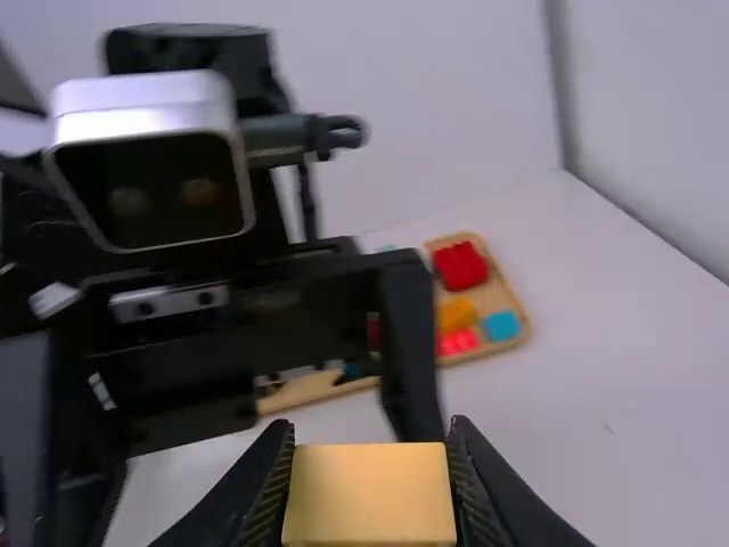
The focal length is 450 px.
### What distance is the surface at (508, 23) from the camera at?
roughly 0.660 m

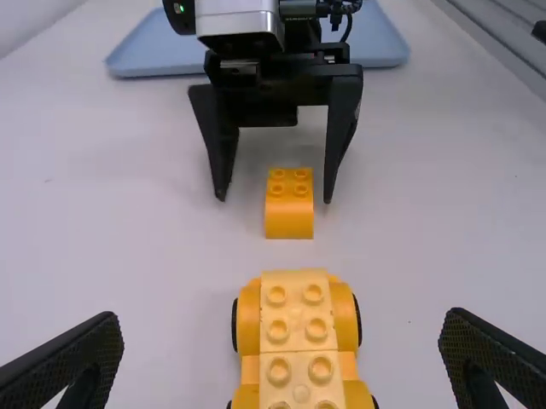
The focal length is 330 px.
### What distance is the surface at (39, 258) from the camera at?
roughly 0.221 m

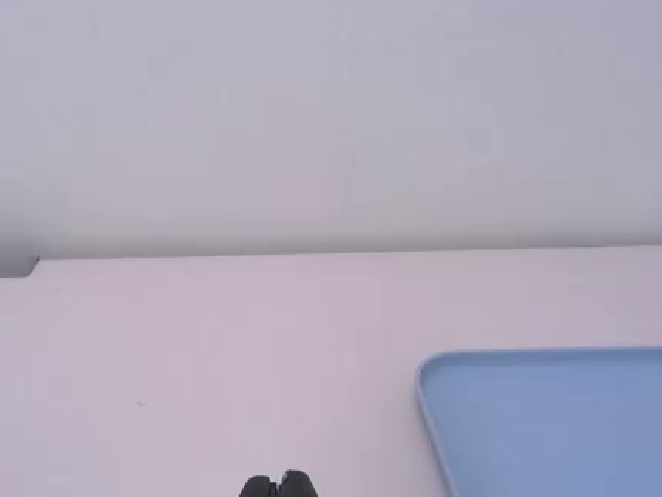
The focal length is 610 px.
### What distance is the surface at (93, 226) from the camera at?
roughly 0.575 m

